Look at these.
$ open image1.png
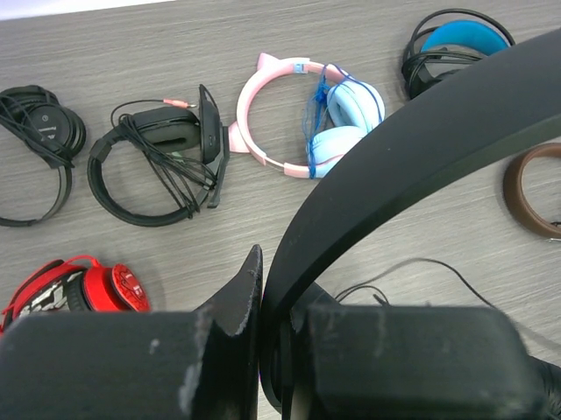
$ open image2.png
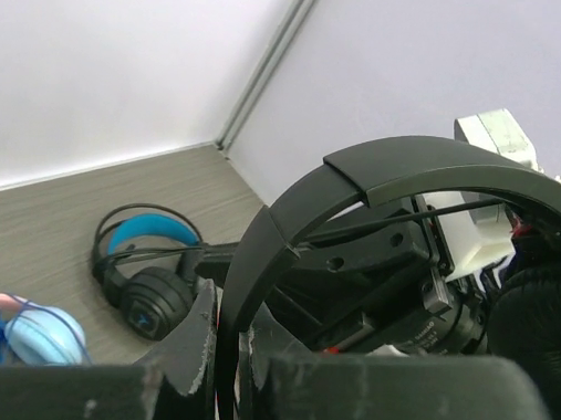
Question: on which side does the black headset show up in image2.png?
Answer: right

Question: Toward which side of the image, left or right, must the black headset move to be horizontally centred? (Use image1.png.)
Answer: right

